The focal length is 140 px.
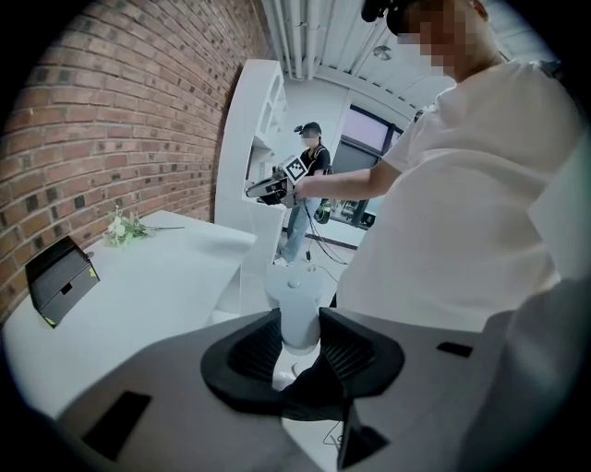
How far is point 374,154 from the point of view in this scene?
2.075 meters

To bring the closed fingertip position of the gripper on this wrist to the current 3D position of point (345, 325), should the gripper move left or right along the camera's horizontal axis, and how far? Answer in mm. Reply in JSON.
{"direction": "right", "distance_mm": 20}

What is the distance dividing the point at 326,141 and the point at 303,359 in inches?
101.32

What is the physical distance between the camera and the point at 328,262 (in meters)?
2.047

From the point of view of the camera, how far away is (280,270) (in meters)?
0.128

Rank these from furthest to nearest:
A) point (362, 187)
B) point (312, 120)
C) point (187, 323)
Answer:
point (312, 120)
point (362, 187)
point (187, 323)

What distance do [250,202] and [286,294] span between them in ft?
3.594

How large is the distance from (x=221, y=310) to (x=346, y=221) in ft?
8.231

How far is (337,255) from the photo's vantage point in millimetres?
2313

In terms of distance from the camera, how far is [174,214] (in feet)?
1.952

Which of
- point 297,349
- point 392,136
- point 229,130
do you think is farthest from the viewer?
point 392,136

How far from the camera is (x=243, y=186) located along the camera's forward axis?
3.359 feet

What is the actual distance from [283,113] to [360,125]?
146.2 centimetres

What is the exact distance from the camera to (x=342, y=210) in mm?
2595

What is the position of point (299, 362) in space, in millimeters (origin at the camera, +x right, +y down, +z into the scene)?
(11, 795, 727)

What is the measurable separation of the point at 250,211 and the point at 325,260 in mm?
1365

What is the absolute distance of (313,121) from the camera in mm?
1709

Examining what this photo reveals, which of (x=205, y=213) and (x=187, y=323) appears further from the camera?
(x=205, y=213)

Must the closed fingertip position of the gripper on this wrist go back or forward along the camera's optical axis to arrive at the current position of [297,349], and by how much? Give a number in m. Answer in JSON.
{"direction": "back", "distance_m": 0.024}

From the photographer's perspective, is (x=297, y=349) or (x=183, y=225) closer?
(x=297, y=349)

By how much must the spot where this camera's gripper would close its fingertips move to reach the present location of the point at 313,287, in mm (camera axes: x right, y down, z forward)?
(5, -13, 6)

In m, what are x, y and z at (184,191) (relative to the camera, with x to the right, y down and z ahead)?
(-0.749, -0.321, 0.744)

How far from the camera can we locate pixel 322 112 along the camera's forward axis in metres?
1.654

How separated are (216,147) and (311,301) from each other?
51.76 inches

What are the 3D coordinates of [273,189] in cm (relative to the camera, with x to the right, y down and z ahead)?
(-7.2, -15.2, 40.2)

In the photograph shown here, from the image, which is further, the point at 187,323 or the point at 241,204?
the point at 241,204

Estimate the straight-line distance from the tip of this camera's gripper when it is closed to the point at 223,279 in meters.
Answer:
0.344
